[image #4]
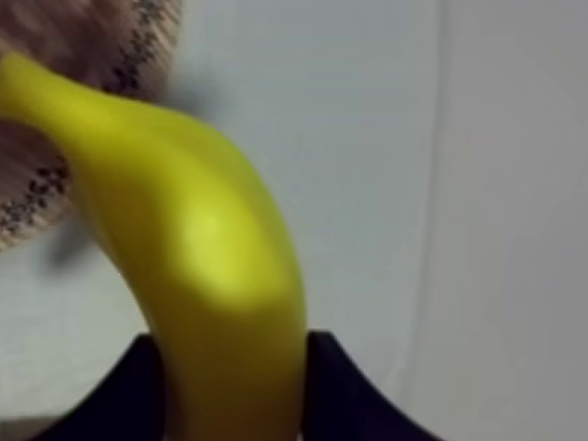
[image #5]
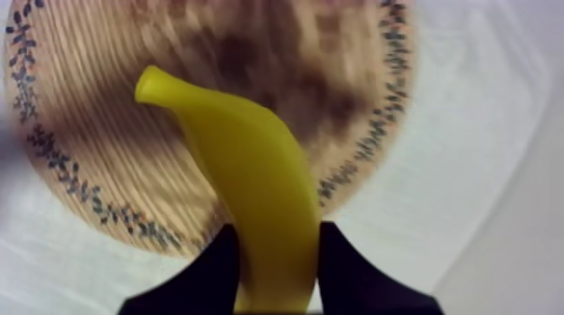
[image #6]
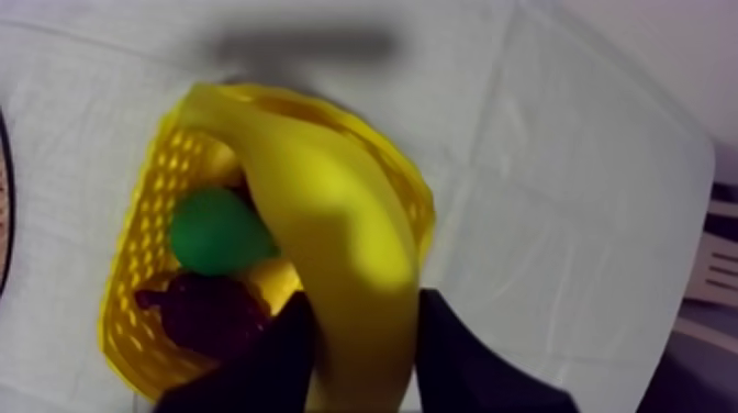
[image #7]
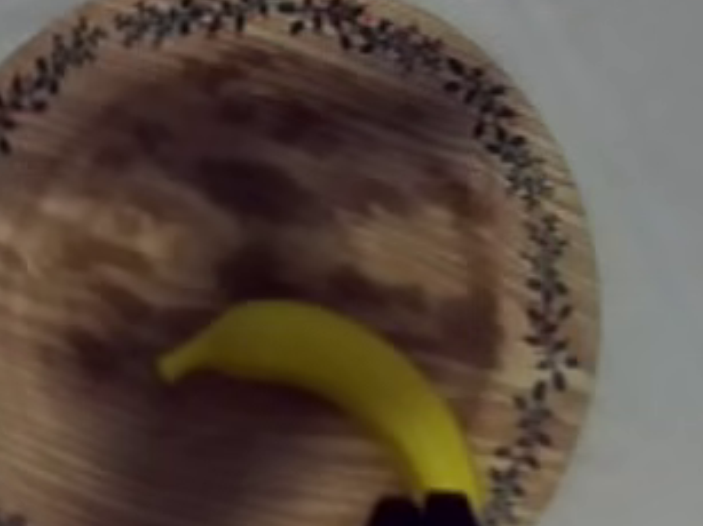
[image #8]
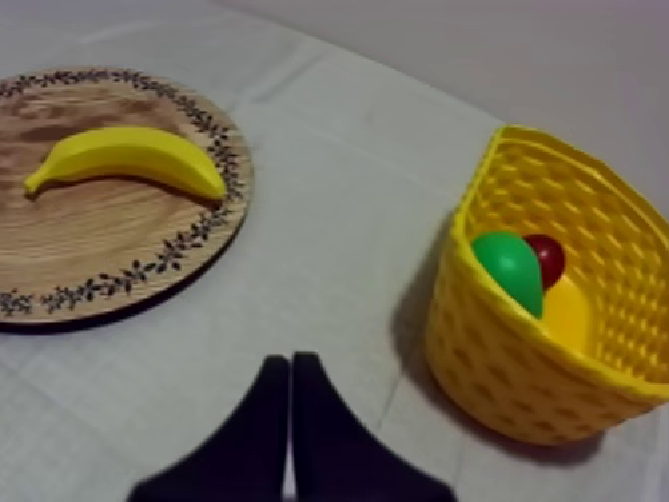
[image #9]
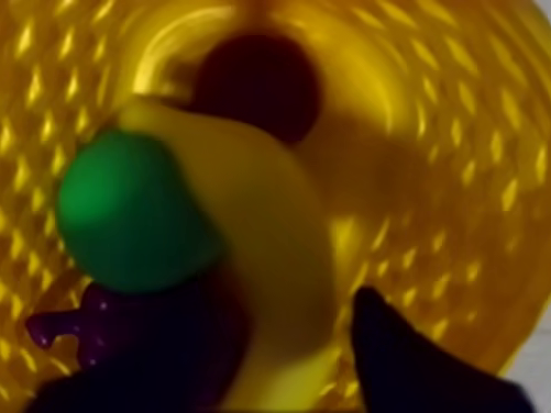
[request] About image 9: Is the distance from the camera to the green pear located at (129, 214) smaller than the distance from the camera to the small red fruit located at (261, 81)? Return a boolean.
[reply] True
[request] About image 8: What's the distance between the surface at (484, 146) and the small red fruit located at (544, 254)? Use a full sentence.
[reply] Measured point to point, the surface at (484, 146) and the small red fruit located at (544, 254) are 206 millimetres apart.
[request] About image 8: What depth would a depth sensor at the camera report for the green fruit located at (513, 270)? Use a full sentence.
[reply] Seen from the camera, the green fruit located at (513, 270) lies at a depth of 335 millimetres.
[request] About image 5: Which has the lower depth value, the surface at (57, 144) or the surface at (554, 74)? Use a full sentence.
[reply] Of the surface at (57, 144) and the surface at (554, 74), the one in front from the camera's view is the surface at (57, 144).
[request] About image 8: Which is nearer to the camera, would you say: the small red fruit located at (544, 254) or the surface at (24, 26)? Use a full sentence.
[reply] The small red fruit located at (544, 254) and the surface at (24, 26) differ in depth, and the closer of them is the small red fruit located at (544, 254).
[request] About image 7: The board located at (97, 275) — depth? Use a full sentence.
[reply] The camera is separated from the board located at (97, 275) by 363 millimetres.
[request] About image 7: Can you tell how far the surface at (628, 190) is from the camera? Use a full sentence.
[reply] From the lens, the surface at (628, 190) is about 394 millimetres away.
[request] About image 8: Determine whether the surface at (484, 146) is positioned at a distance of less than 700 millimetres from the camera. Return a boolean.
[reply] True
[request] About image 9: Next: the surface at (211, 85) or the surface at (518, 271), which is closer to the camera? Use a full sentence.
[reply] Comparing the surface at (211, 85) and the surface at (518, 271), the smaller distance from the camera belongs to the surface at (518, 271).
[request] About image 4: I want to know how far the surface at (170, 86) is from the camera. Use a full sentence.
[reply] The image puts the surface at (170, 86) at a depth of 348 millimetres.
